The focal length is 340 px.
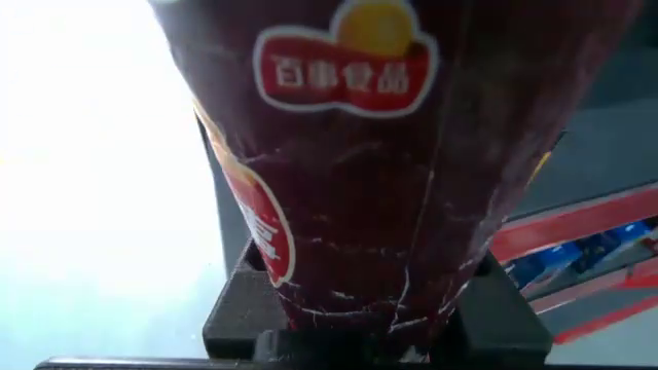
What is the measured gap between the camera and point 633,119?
17.70 inches

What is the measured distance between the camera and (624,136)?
16.61 inches

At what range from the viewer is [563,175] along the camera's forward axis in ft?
1.178

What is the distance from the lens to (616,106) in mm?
471

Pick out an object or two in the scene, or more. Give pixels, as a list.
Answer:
- can [380,176]
